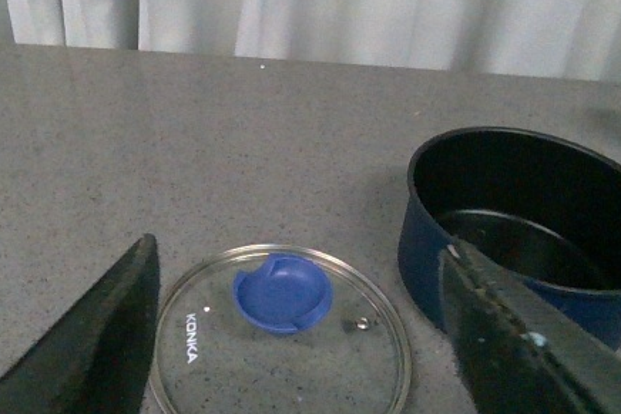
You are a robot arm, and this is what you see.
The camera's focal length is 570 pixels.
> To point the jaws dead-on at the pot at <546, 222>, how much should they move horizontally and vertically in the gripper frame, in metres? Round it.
Right by 0.23 metres; down by 0.22 metres
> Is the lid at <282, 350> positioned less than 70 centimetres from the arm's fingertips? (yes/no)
Yes
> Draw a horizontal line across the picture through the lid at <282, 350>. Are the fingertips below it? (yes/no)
No
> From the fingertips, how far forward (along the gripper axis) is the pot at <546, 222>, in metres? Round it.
0.28 metres
